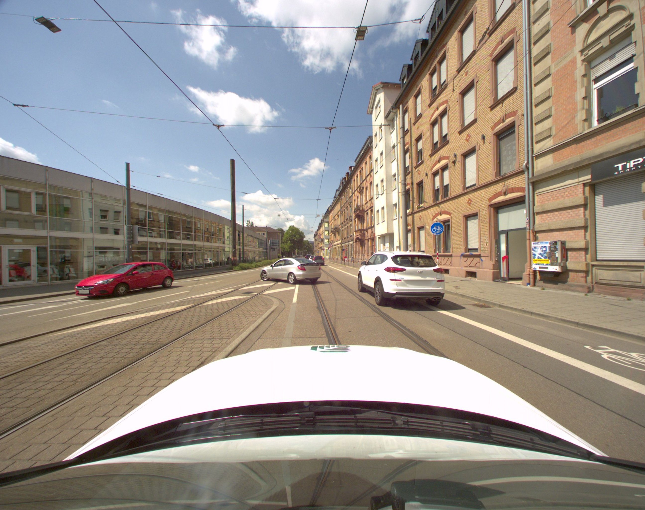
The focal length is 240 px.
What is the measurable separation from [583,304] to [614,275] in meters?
1.90

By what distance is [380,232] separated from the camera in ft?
82.4

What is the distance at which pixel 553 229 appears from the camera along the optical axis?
8399 mm

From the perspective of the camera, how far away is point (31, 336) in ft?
16.3

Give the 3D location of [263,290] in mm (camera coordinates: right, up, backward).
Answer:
(-2790, -1613, -10530)

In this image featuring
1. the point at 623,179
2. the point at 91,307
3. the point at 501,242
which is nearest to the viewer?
the point at 623,179

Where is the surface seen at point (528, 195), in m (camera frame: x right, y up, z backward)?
(7.69, 2.20, -9.21)

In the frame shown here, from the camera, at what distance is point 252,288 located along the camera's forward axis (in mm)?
11282

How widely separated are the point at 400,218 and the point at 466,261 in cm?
927

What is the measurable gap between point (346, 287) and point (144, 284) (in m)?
9.82

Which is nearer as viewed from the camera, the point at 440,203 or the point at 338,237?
the point at 440,203

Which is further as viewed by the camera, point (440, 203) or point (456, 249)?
point (440, 203)

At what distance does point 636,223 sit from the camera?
21.4 ft

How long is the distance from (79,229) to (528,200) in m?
25.8

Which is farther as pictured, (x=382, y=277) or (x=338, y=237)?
(x=338, y=237)

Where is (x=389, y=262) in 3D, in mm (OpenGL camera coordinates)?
(1782, -259, -6933)

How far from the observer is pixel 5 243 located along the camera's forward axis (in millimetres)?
13966

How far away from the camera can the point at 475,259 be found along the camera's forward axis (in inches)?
481

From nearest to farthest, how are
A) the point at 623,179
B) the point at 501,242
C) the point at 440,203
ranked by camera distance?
the point at 623,179 → the point at 501,242 → the point at 440,203

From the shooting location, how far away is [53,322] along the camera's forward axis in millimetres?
6205

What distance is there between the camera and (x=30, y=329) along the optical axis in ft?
18.5

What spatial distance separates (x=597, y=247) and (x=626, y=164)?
240 cm

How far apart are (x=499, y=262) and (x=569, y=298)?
181 inches
